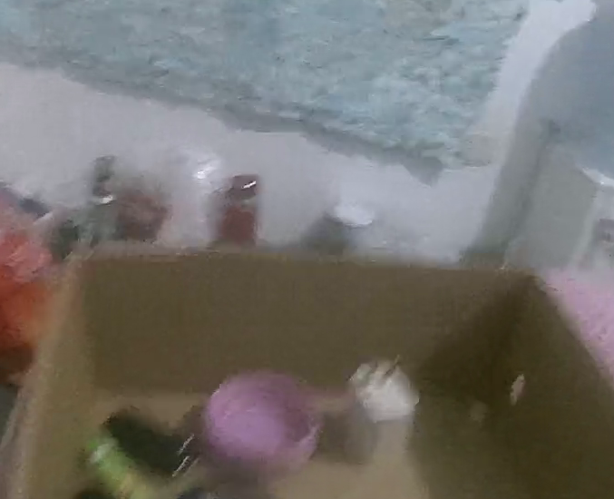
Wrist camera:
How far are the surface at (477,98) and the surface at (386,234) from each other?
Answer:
About 43.1 cm.
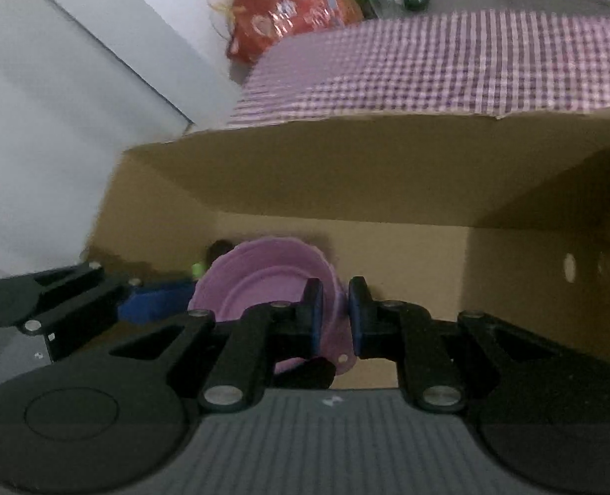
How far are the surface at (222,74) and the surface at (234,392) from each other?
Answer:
About 117.0 cm.
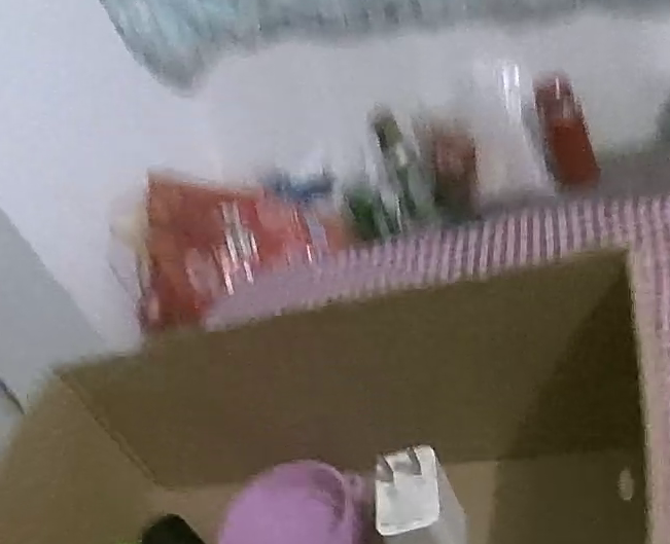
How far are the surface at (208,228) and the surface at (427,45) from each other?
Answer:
About 60.5 cm.
